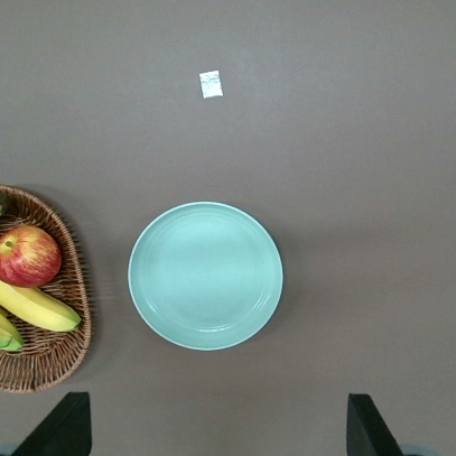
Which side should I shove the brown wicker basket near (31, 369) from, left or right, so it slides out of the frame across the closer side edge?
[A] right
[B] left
[A]
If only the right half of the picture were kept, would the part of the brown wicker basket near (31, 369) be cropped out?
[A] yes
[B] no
[A]
